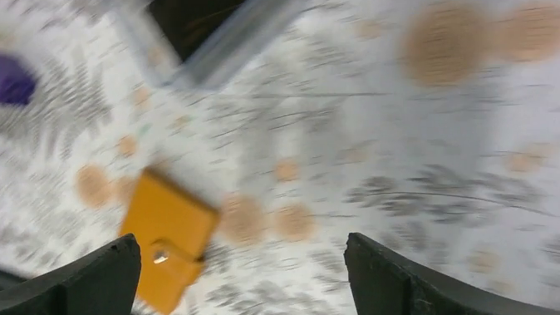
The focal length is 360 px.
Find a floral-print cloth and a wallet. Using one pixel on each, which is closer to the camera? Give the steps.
Floral-print cloth: at (398, 130), depth ~ 22.1 cm
Wallet: at (171, 222), depth ~ 28.0 cm
Compare the depths: 22.1 < 28.0
Closer: floral-print cloth
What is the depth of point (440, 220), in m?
0.221
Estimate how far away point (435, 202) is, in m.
0.220
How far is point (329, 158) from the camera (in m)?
0.240
